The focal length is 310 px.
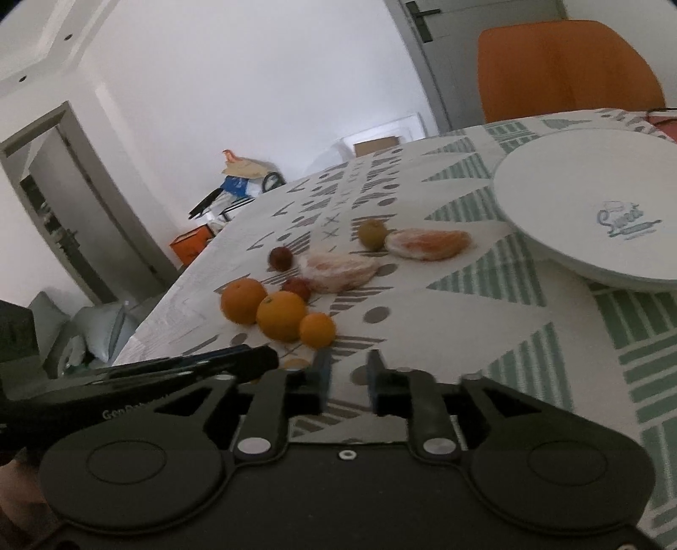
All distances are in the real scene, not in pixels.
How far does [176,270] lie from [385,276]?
9.132 ft

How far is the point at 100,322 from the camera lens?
1271 mm

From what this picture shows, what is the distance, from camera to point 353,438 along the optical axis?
0.145 meters

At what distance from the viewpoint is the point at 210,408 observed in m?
0.069

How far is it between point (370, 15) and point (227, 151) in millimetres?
1199

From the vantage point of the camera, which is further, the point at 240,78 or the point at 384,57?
the point at 240,78

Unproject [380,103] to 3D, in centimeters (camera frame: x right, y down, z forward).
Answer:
(16.5, -91.3, 145.3)

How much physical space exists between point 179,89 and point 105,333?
1.544 meters

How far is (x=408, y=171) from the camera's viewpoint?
35.8 cm

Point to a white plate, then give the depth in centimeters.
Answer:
[549,182], 20.5 centimeters

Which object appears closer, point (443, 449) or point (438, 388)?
point (443, 449)

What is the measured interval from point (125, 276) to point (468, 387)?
3.263m

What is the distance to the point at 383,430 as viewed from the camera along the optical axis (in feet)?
0.467

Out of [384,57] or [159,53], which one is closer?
[384,57]

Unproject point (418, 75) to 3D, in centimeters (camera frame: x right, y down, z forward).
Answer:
(34.4, -100.3, 129.5)

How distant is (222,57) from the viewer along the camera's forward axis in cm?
139.2

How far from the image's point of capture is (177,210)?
7.491 ft

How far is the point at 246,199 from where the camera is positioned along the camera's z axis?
1.773 m
